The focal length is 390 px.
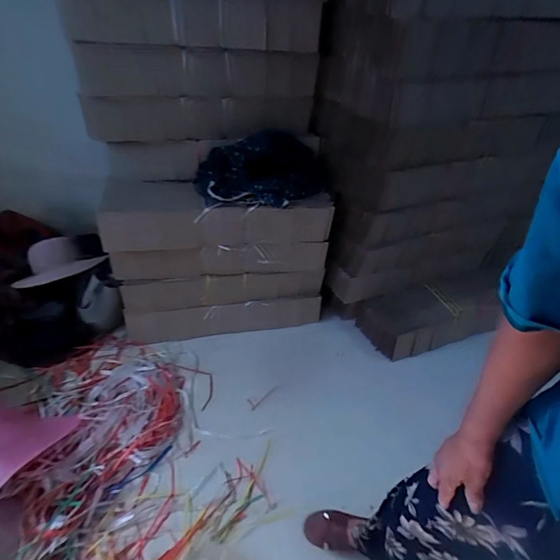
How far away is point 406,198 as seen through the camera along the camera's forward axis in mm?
1298

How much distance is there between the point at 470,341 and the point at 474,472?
109.4 cm

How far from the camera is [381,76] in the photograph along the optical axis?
1.14 m

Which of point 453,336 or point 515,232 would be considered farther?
point 515,232

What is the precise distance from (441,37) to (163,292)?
44.74 inches

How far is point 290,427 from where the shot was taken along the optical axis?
127.0 cm

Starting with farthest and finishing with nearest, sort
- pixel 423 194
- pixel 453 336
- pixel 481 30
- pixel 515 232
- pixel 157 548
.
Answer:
pixel 515 232
pixel 453 336
pixel 423 194
pixel 481 30
pixel 157 548

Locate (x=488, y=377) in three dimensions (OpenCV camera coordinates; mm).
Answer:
(238, 111, 435)

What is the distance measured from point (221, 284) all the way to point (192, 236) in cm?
23.4

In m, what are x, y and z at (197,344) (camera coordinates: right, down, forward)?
(-0.306, 0.238, 1.424)

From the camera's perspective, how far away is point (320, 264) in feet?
4.69

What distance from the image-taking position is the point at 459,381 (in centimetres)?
142.0

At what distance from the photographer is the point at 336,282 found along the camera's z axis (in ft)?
4.90

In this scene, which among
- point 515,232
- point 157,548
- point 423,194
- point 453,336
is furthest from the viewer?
point 515,232

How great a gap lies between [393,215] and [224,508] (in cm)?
101.6

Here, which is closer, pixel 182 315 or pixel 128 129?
pixel 128 129

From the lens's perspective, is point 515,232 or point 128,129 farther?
point 515,232

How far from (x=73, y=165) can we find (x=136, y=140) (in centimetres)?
46.3

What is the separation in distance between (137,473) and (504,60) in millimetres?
1608

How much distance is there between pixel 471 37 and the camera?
107.8cm

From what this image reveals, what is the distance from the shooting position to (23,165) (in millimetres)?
1480

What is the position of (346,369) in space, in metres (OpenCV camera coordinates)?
(0.256, 0.346, 1.474)

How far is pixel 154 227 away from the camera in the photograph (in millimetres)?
1207
